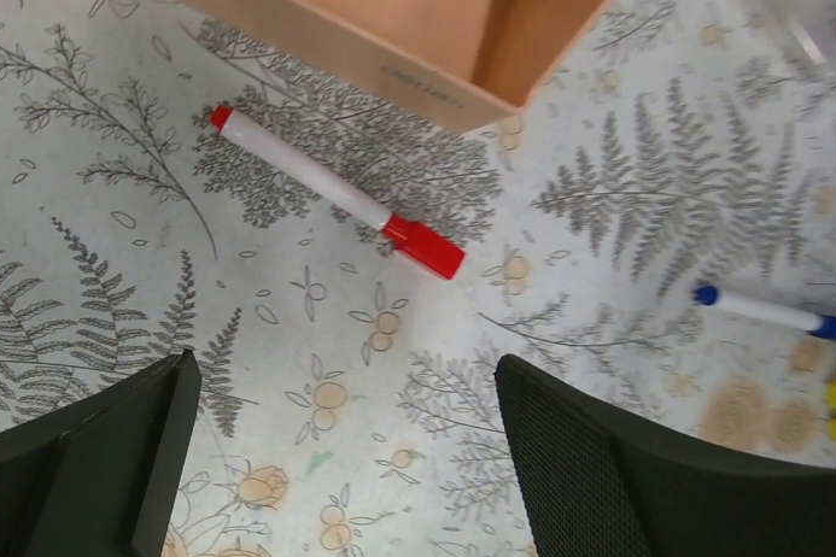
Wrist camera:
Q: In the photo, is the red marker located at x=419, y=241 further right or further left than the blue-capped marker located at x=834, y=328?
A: left
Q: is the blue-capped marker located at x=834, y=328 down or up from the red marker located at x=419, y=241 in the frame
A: down
